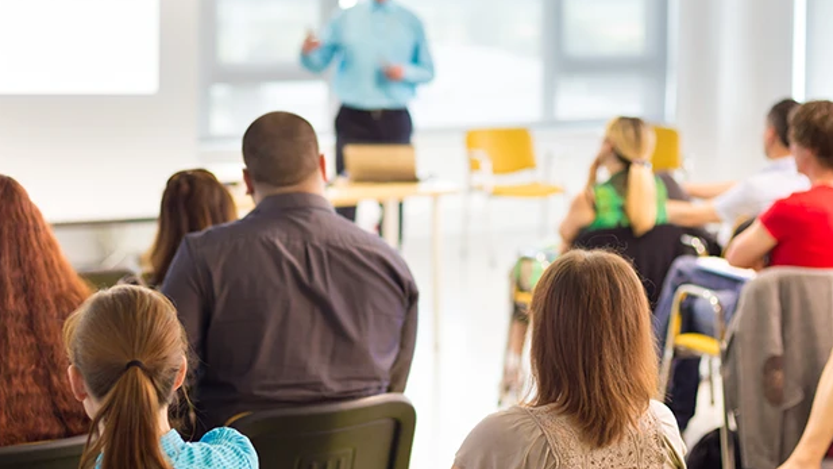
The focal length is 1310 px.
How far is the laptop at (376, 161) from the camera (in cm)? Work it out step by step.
Edges: (344, 163), (416, 163)
Actual span ≈ 31.8 cm
Apparent span = 416 - 344 = 72 px
Depth = focal length × actual span / apparent span = 1310 × 31.8 / 72 = 578.6 cm
